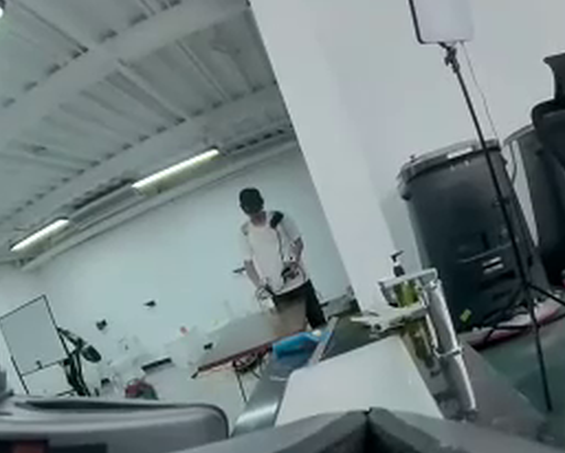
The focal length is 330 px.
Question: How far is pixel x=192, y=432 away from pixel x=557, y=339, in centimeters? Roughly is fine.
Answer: I get 169 cm.

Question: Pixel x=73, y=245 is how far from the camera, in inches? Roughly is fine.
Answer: 185 in.

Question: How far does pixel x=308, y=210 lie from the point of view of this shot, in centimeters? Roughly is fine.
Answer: Close to 422 cm.

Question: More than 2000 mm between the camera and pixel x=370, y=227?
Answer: No

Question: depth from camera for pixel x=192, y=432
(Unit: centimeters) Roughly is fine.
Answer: It's 13 cm away.

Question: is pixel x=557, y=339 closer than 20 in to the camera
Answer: No

